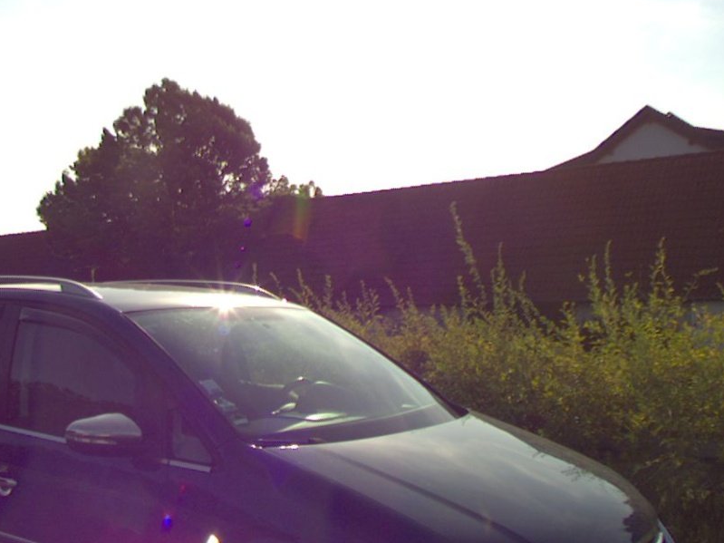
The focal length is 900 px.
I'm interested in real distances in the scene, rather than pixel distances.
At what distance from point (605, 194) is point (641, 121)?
51.3 ft

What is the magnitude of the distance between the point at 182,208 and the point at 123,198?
208 cm

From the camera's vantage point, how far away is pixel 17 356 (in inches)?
209

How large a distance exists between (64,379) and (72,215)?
95.0ft

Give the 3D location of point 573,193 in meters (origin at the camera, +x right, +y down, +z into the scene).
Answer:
(6.00, -2.20, 27.87)

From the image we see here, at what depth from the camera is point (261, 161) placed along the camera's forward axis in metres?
33.7

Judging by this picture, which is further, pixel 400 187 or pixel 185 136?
pixel 185 136

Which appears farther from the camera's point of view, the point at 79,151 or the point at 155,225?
the point at 79,151

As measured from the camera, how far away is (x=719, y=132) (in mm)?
41432

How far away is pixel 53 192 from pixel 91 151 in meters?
4.02

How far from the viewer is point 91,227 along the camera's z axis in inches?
1208

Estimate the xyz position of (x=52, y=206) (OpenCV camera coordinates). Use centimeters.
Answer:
(-1175, -242, 3298)

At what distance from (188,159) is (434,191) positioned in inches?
343

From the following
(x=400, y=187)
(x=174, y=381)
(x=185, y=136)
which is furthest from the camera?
(x=185, y=136)

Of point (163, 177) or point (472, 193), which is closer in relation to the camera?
point (472, 193)

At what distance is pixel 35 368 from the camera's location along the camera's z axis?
211 inches

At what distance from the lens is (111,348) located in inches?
193

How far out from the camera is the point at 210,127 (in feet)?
107

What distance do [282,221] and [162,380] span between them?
29.0m

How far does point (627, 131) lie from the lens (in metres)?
41.9

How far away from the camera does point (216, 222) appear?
32.7m

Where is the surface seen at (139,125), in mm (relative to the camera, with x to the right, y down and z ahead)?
(-7928, -5038, 31346)

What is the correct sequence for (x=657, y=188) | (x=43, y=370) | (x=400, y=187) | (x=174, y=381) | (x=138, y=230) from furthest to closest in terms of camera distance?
(x=400, y=187) → (x=138, y=230) → (x=657, y=188) → (x=43, y=370) → (x=174, y=381)
